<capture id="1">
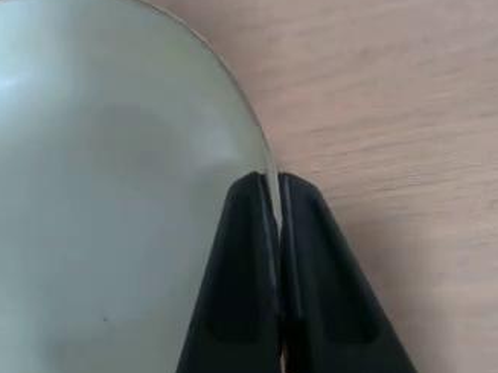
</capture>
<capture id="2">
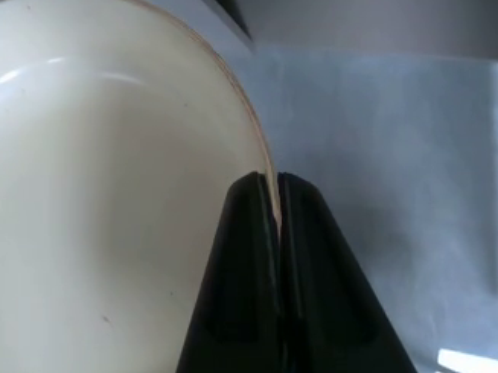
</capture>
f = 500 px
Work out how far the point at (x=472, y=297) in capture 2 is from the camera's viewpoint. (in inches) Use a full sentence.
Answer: The point at (x=472, y=297) in capture 2 appears at a camera distance of 32.1 in.
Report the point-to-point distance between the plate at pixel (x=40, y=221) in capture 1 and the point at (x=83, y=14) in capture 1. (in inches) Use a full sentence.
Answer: Going straight from the plate at pixel (x=40, y=221) in capture 1 to the point at (x=83, y=14) in capture 1 covers 2.6 in.
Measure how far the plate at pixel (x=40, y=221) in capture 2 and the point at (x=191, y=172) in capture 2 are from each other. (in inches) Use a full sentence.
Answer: Between the plate at pixel (x=40, y=221) in capture 2 and the point at (x=191, y=172) in capture 2, the distance is 2.3 in.
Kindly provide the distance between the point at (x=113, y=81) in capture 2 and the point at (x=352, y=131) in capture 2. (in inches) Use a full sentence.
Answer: Measured point to point, the point at (x=113, y=81) in capture 2 and the point at (x=352, y=131) in capture 2 are 29.1 in apart.
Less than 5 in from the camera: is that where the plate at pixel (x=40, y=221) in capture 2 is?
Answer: nope
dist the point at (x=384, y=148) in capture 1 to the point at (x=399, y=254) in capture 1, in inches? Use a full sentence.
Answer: The Euclidean distance from the point at (x=384, y=148) in capture 1 to the point at (x=399, y=254) in capture 1 measures 1.2 in.
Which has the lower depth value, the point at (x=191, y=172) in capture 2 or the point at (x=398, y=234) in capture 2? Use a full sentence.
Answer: Comparing the point at (x=191, y=172) in capture 2 and the point at (x=398, y=234) in capture 2, the smaller distance from the camera belongs to the point at (x=191, y=172) in capture 2.
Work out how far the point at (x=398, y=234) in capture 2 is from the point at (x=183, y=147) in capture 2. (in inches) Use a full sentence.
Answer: In the real scene, the point at (x=398, y=234) in capture 2 and the point at (x=183, y=147) in capture 2 are separated by 29.5 in, point to point.
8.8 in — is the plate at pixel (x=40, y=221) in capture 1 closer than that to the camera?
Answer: yep
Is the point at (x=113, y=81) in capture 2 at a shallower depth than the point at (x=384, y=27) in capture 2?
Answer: yep
